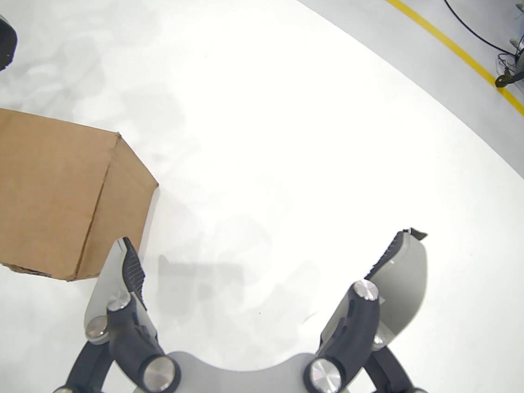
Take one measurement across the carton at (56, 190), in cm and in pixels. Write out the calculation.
Real size ≈ 8.1 cm
Endpoints: (38, 275), (72, 123)
Size in the image = √((72 − 38)² + (275 − 123)²) = 156 px
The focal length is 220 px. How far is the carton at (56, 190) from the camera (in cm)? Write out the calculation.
Distance = focal length × real size / size in the image = 220 × 8.1 / 156 = 11.4 cm
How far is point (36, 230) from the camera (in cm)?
10.8
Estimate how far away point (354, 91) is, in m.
0.23
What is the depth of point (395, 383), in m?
0.07
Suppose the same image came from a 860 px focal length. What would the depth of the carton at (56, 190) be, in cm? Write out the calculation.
Distance = focal length × real size / size in the image = 860 × 8.1 / 156 = 44.7 cm
